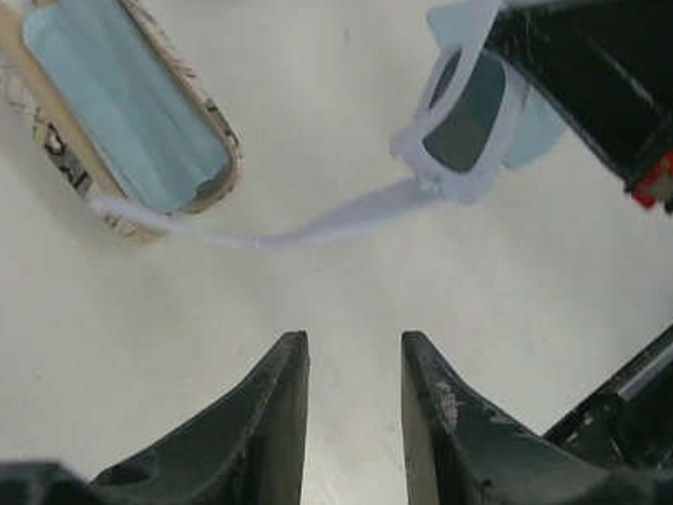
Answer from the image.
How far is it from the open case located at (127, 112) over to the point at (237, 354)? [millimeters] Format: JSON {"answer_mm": 152}
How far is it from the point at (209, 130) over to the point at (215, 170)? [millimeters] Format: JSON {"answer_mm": 22}
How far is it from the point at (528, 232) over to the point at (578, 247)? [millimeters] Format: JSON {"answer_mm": 46}
